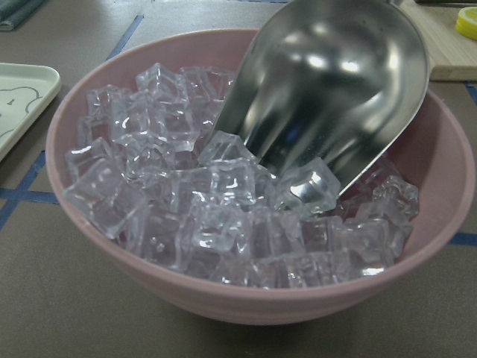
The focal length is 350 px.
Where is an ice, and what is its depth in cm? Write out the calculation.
Pixel: (302, 184)
Endpoints: (275, 204), (336, 178)
Apparent span = sqrt((336 - 275)^2 + (204 - 178)^2) = 66 px
Real span: about 3.6 cm
Depth = focal length * real span / apparent span = 350 * 3.6 / 66 = 19.1 cm
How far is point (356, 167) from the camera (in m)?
0.188
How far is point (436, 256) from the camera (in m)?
0.232
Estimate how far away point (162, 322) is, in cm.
20.0
